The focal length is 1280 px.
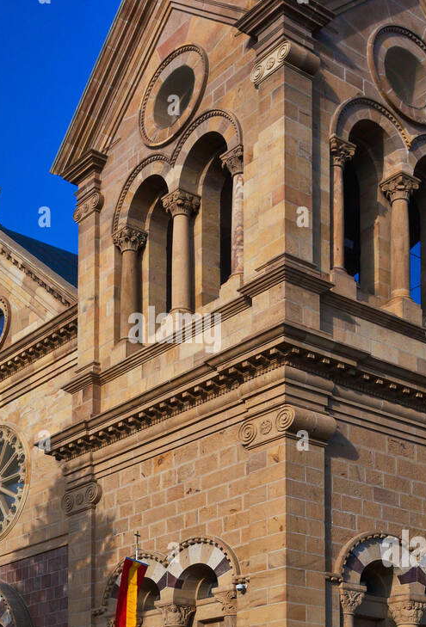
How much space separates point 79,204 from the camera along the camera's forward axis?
30328mm

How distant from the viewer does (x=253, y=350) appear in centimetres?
2243

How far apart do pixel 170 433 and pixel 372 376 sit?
4238mm

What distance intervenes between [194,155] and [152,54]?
345 cm

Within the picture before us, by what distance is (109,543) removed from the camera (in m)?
26.6

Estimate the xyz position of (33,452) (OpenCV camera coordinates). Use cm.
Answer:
(-449, 350, 3185)

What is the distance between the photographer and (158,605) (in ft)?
79.9

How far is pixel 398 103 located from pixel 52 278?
10426 mm

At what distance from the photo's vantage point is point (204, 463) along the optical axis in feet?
78.7

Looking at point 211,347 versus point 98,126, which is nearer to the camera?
point 211,347

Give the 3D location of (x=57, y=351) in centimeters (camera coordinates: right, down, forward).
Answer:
(-385, 93, 3147)

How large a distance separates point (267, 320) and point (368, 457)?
3285 millimetres

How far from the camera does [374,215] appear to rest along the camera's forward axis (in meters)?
26.3

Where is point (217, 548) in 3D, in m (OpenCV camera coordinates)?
(0.08, 4.26, 23.07)

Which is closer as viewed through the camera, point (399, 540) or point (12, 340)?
point (399, 540)

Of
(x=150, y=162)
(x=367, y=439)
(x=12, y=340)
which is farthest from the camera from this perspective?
(x=12, y=340)

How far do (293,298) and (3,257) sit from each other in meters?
14.3

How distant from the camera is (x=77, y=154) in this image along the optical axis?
30.7m

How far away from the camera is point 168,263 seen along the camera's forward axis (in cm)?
2851

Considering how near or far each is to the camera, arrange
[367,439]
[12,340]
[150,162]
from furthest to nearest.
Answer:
[12,340], [150,162], [367,439]

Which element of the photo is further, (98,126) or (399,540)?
(98,126)

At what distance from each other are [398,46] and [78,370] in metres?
9.85

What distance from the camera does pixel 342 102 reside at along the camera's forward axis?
2532 cm
